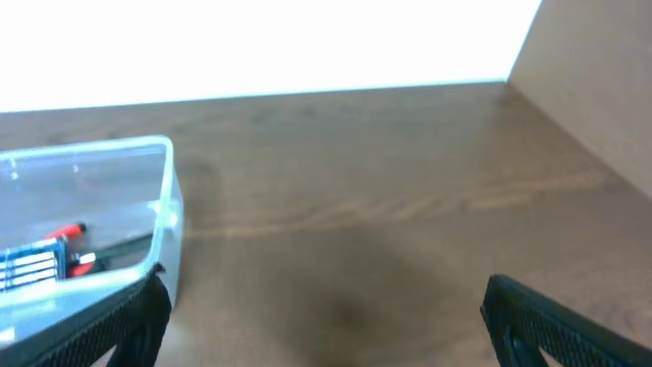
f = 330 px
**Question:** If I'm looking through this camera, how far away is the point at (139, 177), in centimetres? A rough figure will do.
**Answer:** 41 centimetres

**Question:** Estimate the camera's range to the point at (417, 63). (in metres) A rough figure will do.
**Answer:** 0.67 metres

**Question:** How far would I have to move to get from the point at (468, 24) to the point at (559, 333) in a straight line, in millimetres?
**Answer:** 694 millimetres

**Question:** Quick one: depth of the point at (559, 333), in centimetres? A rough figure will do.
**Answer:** 7 centimetres

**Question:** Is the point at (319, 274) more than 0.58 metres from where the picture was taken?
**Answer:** no

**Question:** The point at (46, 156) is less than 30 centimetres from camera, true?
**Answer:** no

